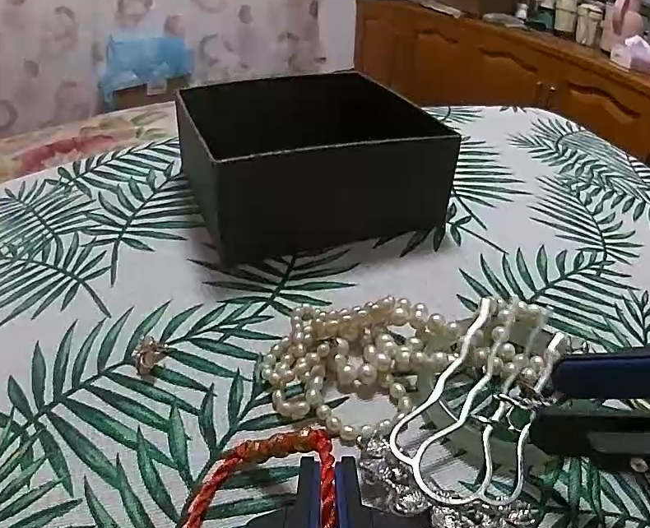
distance the surface at (82, 145) and the surface at (158, 482)
Report lengths in inches. Digits only. 46.3
How far back from the lens is the surface at (82, 145) in inches? Digits only. 44.3
Guess how far the surface at (253, 295) is from the lens. Report lengths in inches. Digits only. 9.0
Q: distance between the surface at (621, 340) and the surface at (253, 295) in inches? Digits only. 7.1
If you measured from the camera, how much farther would the surface at (360, 42) be than the surface at (158, 482) in inches? Digits only. 83.1
Measure the straight-line distance from the surface at (360, 42) to the surface at (614, 64). Report lengths in inches. Digits only. 50.9
Which is at less depth: the surface at (614, 64) or the surface at (621, 340)? surface at (621, 340)
I need to know if the surface at (593, 478) is closer than 12 inches to the camera. True or false? true
